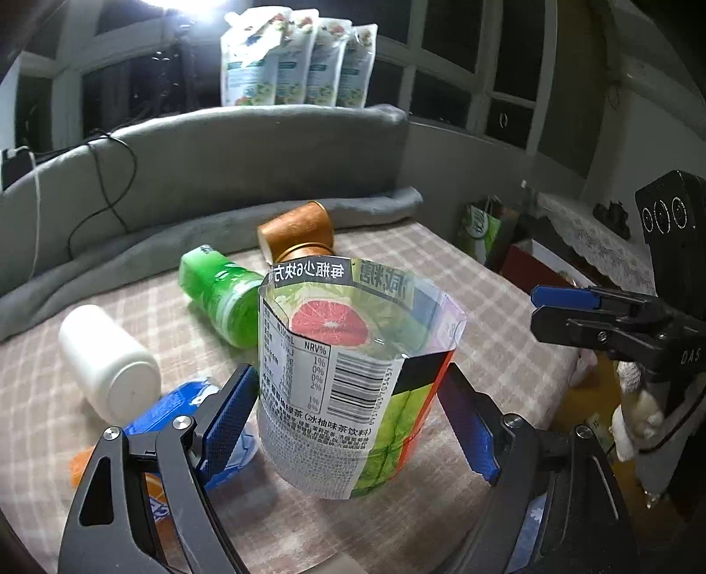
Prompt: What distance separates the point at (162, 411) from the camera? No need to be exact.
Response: From where the picture was taken, the point at (162, 411) is about 12 centimeters away.

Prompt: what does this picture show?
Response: a black and blue gripper is around a clear container with a printed drink label, above a plaid-covered surface with a few other items lying on it.

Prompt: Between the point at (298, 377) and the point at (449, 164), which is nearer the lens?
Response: Of the point at (449, 164) and the point at (298, 377), the one in front from the camera's view is the point at (298, 377).

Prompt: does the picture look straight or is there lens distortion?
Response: wide-angle, fisheye-like distortion

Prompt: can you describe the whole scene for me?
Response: a gripper with blue pads is at a labelled plastic container over a beige plaid cloth, with a green bottle, a white bottle, orange-brown cups and a blue and orange package lying nearby. behind them is a grey padded backrest with some cables, and four pouches stand in a row by the dark windows. another black gripper with a blue pad is on the right, and there's some clutter in the background.

